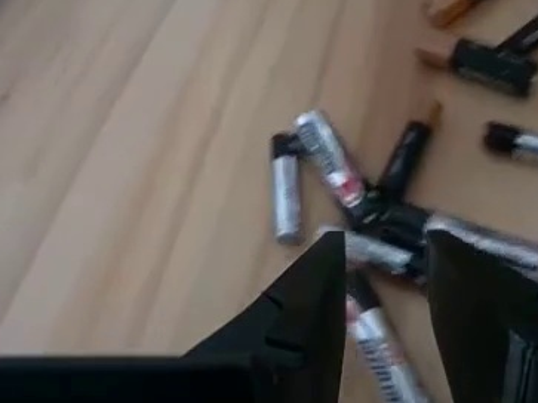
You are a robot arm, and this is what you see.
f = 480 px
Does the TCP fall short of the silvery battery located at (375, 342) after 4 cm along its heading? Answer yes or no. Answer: No.
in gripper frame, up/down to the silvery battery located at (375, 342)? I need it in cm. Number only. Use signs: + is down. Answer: 3.8
